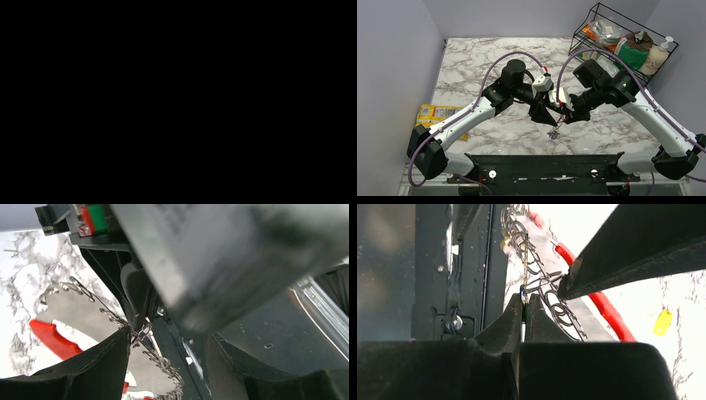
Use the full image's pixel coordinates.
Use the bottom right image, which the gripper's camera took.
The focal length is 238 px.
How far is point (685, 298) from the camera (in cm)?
40.5
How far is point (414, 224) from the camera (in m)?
0.395
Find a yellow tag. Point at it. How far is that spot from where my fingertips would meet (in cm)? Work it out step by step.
Where the fingertips would meet: pixel (527, 298), depth ≈ 14.9 cm
Yellow tag: pixel (662, 322), depth ≈ 41.0 cm
Forward = object depth - fingertip depth = 41.0 - 14.9 = 26.1 cm
Right of the fingertips ≈ 22.5 cm
Down from the fingertips ≈ 7.6 cm
Straight-line distance = √(forward² + right² + down²) = √(26.1² + 22.5² + 7.6²) = 35.3 cm
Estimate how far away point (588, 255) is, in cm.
10.8
